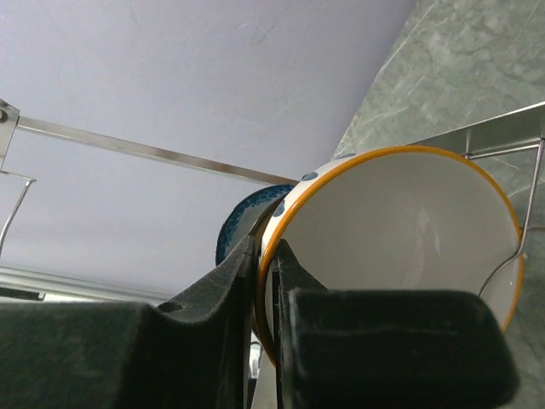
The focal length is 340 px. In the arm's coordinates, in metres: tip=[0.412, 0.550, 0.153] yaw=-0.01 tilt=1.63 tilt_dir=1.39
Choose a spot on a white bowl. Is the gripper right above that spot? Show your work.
White bowl: pixel (400, 216)
Spot straight below the gripper: (316, 251)
Gap right in the picture ~ 0.020 m
Gap up in the picture ~ 0.016 m
Picture right, in the arm's axes = (cos(yaw), sin(yaw)) = (cos(-0.01), sin(-0.01)) = (1.000, -0.010)
Picture up, in the arm's axes = (-sin(yaw), cos(yaw)) = (0.010, 1.000)
Move = gap right * picture right + gap up * picture up = 0.020 * (1.000, -0.010) + 0.016 * (0.010, 1.000) = (0.020, 0.016) m
Goal = tip + move = (0.412, 0.550) + (0.020, 0.016) = (0.432, 0.566) m
Length of the move = sqrt(0.020**2 + 0.016**2) = 0.026 m
Lined up (within 0.02 m)? 0.026 >= 0.02, so no
